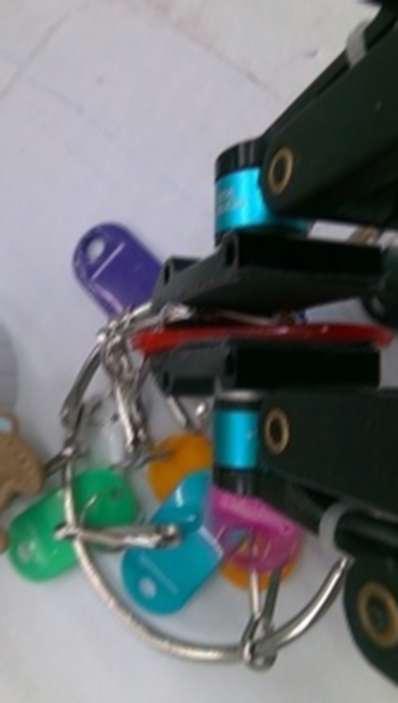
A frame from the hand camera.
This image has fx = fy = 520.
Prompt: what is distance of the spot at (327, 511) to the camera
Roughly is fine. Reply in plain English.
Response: Maybe 7cm.

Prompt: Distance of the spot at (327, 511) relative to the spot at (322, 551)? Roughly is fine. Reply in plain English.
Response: Around 7cm.

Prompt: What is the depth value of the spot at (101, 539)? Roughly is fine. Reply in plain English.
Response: Looks like 14cm.

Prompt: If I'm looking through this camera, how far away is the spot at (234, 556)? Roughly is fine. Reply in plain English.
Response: Approximately 13cm.

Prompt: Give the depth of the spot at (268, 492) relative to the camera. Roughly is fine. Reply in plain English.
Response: Its depth is about 8cm.

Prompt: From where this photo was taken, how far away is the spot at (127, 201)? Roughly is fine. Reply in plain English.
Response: Estimated at 16cm.

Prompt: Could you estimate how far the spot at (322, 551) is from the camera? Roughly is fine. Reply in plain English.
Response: It's about 13cm away.

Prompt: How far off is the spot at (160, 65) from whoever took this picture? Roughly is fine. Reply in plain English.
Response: That's 16cm.

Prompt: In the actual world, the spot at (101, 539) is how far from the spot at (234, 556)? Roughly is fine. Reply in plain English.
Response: Straight line: 4cm.

